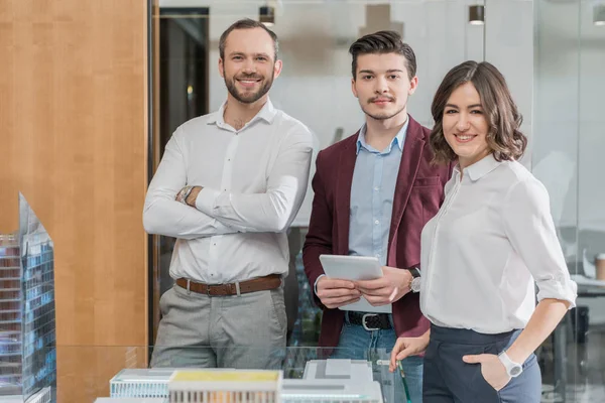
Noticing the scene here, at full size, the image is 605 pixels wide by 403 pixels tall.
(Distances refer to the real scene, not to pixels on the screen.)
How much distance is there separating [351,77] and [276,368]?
228cm

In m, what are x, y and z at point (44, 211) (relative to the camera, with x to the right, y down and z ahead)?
(-1.34, 0.05, 3.93)

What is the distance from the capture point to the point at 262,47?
10.6 ft

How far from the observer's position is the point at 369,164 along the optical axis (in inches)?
121

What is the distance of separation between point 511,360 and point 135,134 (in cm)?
249

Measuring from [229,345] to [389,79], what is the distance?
49.3 inches

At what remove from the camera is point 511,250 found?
2.08m

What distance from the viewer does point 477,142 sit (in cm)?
218

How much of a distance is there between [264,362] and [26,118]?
8.08 feet

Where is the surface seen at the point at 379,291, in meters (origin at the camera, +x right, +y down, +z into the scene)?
(0.28, 0.33, 2.77)

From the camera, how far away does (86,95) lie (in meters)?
3.90

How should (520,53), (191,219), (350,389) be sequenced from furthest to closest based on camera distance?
(520,53) → (191,219) → (350,389)

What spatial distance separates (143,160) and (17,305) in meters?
1.97

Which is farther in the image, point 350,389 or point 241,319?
point 241,319

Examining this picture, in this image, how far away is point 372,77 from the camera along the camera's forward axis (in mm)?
2979

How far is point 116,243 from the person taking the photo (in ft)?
12.9

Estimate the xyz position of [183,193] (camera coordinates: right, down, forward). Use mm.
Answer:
(-496, -31, 3145)

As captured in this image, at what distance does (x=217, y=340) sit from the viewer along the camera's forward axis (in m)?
3.12

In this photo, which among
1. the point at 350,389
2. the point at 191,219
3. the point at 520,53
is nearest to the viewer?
the point at 350,389

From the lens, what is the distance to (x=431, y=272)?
7.34 feet

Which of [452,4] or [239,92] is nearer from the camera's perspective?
[239,92]

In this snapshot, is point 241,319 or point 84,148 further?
point 84,148

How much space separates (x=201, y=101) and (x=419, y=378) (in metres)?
2.22
